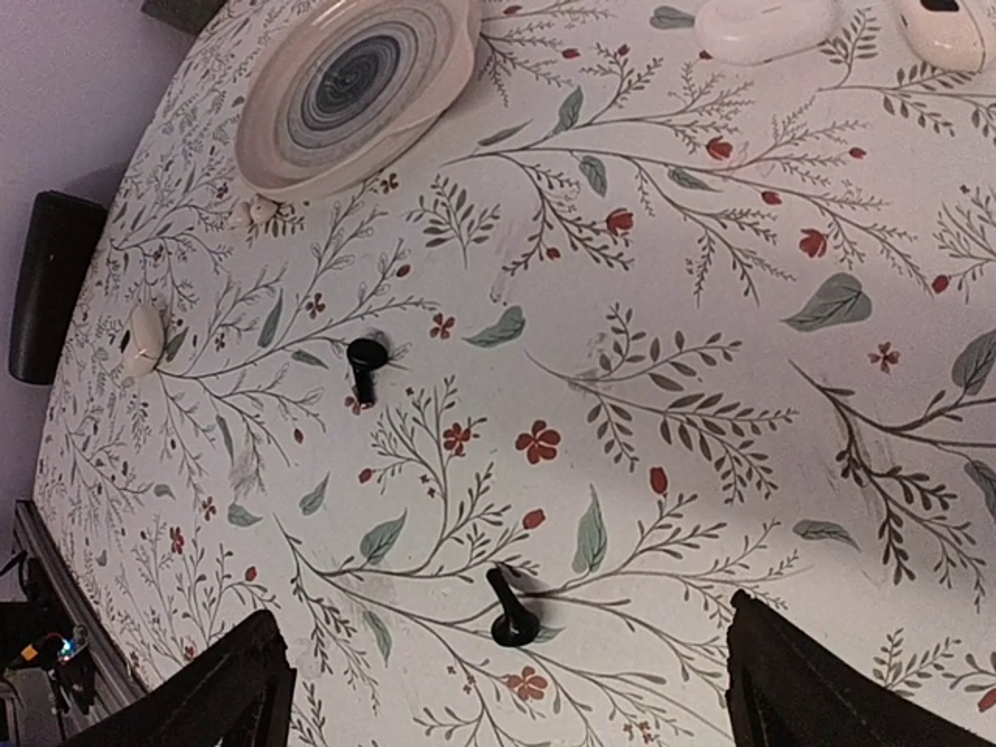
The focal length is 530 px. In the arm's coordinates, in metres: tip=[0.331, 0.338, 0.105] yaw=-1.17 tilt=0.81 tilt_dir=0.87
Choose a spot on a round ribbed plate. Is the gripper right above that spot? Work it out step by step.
Round ribbed plate: at (361, 78)
Spot straight below the gripper: (621, 577)
Error right in the image ≈ -0.127 m
Error up in the image ≈ 0.274 m
Image right, in the arm's axes = (cos(yaw), sin(yaw)) = (cos(-1.17), sin(-1.17)) = (0.390, -0.921)
Image up, in the arm's axes = (-sin(yaw), cos(yaw)) = (0.921, 0.390)
Move = error right × image right + error up × image up = -0.127 × (0.390, -0.921) + 0.274 × (0.921, 0.390) = (0.203, 0.224) m
New position = tip + move = (0.331, 0.338) + (0.203, 0.224) = (0.534, 0.562) m
Length of the move = √(0.203² + 0.224²) = 0.302 m
Lined up (within 0.02 m)? 0.302 ≥ 0.02, so no
